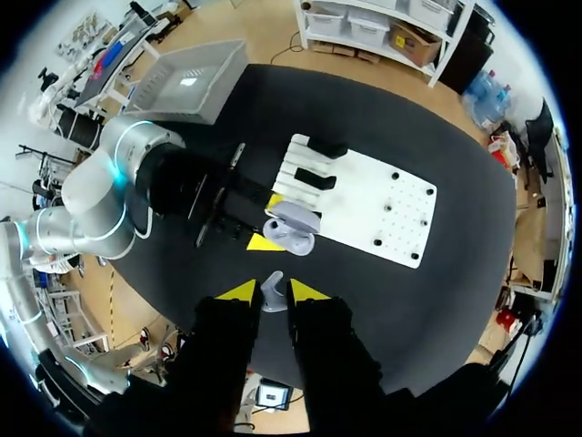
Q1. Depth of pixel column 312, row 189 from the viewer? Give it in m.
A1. 0.318 meters

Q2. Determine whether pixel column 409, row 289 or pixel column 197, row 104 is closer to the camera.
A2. pixel column 409, row 289

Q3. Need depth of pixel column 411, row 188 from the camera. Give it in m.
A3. 0.284 meters

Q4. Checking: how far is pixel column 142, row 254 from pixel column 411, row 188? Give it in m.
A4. 0.607 meters

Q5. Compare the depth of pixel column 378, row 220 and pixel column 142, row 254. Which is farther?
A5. pixel column 142, row 254

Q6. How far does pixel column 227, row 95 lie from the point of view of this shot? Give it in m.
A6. 0.379 meters

